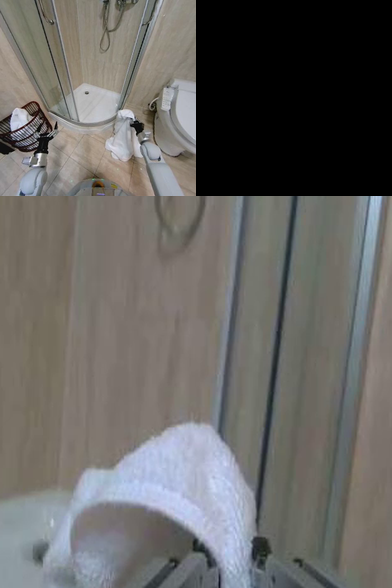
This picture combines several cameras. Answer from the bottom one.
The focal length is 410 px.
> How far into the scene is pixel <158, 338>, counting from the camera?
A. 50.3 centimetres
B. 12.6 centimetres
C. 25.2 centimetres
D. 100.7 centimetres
D.
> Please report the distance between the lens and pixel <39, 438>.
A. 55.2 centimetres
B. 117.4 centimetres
B.
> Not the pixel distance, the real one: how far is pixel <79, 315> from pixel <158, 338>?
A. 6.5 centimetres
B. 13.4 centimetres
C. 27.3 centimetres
C.
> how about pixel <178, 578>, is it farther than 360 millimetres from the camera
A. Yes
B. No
B.
